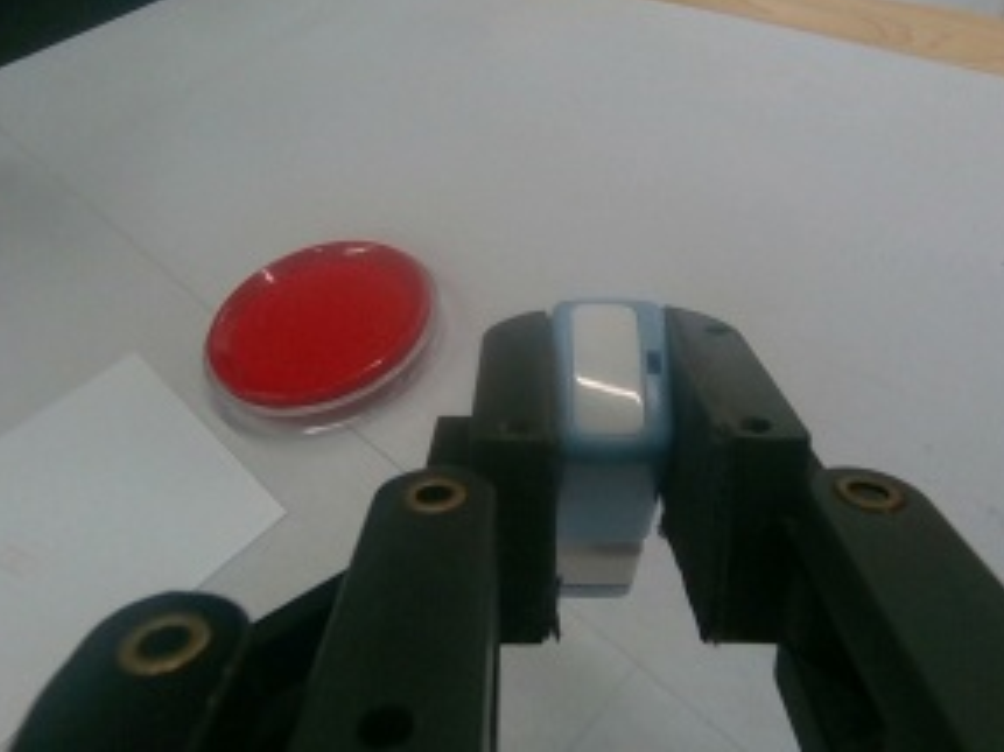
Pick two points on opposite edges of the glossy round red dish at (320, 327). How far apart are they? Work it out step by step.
True size ≈ 7.5 cm
Edge pixels: (218, 381), (427, 276)
Apparent size = √((427 − 218)² + (381 − 276)²) = 234 px
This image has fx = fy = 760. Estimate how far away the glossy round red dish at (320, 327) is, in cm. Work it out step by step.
Distance from the camera = focal length × true size / apparent size = 760 × 7.5 / 234 = 24.4 cm
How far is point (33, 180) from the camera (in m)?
0.380
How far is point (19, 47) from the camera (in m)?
1.038
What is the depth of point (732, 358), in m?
0.089
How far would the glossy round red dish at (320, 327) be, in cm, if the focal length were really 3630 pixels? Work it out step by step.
Distance from the camera = focal length × true size / apparent size = 3630 × 7.5 / 234 = 116.3 cm
